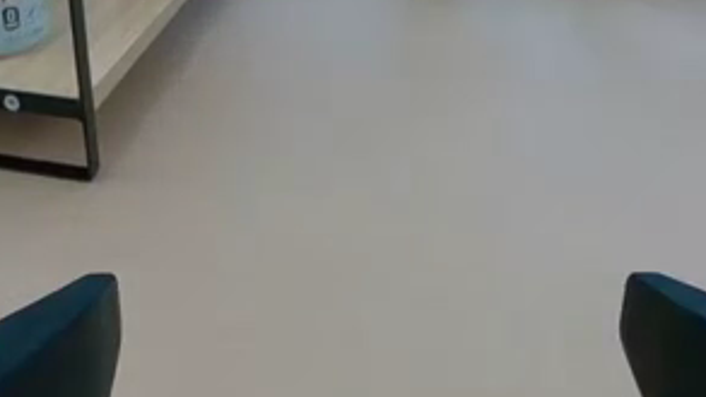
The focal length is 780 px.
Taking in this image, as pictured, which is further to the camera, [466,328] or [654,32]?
[654,32]

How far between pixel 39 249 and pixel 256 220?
0.330 feet

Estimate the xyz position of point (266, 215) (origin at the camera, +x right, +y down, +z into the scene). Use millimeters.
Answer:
(-43, 8, 381)

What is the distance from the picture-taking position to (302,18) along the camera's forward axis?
0.593 m

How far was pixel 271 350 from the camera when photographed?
30.5 cm

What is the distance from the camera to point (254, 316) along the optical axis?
1.049 ft

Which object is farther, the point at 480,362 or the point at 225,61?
the point at 225,61

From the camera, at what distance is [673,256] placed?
1.283 feet

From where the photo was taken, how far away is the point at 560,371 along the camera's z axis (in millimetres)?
315

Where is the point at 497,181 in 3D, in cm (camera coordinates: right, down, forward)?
(7.8, -1.0, 43.0)

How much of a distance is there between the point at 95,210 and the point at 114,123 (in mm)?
84

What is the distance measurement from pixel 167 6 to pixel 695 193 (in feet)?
1.052

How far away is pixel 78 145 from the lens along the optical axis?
0.396 meters

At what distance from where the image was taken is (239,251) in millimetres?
355

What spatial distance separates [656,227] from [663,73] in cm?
21.0

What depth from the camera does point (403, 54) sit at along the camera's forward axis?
55.5 cm

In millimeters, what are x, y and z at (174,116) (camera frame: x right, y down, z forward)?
(-105, -48, 450)

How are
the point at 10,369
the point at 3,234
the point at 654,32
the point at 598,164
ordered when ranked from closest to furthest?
the point at 10,369, the point at 3,234, the point at 598,164, the point at 654,32

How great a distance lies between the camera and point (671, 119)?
1.689 ft

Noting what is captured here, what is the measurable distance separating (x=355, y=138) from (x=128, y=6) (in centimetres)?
15.5

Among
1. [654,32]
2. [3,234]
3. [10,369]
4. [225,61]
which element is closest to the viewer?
[10,369]

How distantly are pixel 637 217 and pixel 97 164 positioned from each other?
0.913 feet

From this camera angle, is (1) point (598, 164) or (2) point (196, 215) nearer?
(2) point (196, 215)
